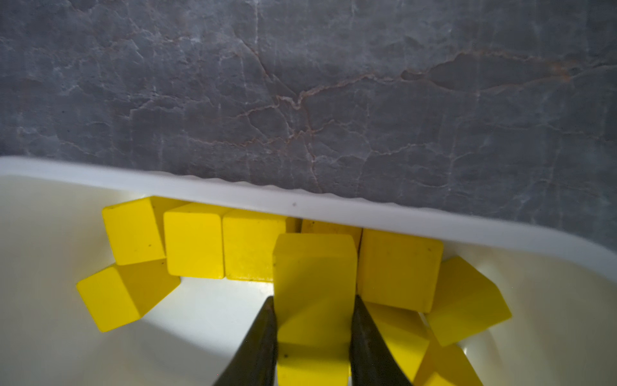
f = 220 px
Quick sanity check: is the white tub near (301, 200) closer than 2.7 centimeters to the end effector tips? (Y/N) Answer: N.
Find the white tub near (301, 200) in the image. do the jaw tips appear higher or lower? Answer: Lower.
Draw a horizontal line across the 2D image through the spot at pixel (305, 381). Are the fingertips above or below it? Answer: Above.
